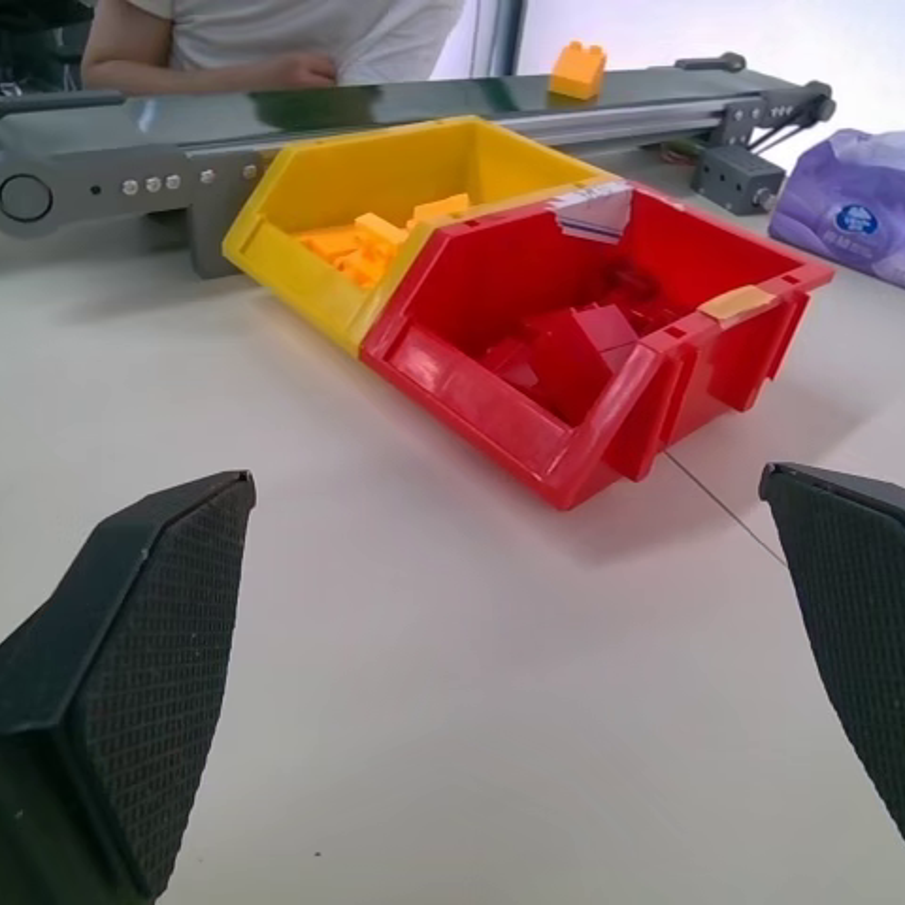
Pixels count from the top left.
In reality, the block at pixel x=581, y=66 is 0.037m wide.
